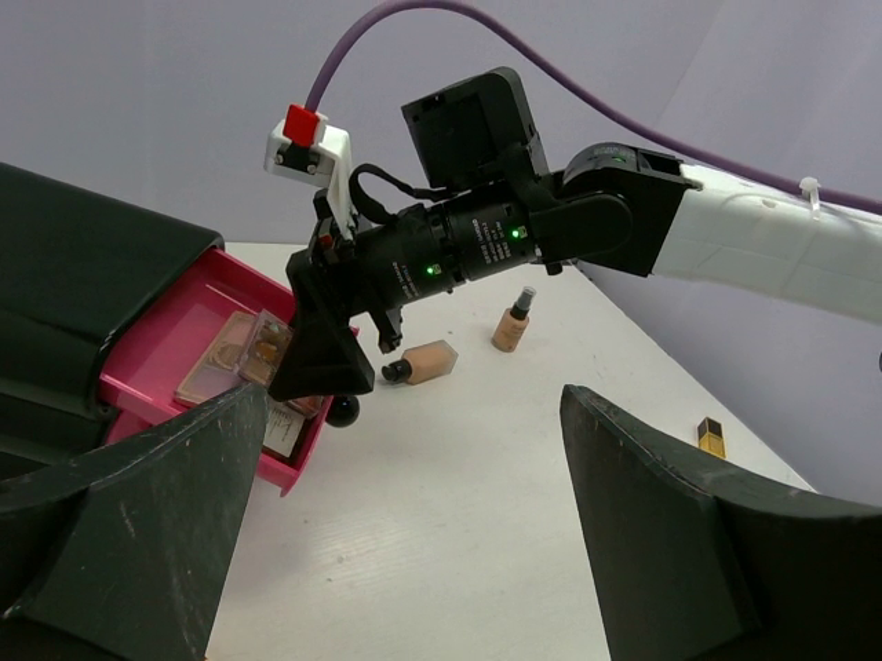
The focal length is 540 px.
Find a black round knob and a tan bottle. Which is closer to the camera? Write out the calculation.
Black round knob: pixel (345, 409), depth ≈ 41.7 cm
Tan bottle: pixel (513, 324), depth ≈ 73.4 cm
Depths: 41.7 < 73.4
Closer: black round knob
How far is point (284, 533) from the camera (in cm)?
45.1
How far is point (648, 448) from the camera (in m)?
0.096
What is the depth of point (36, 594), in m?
0.066
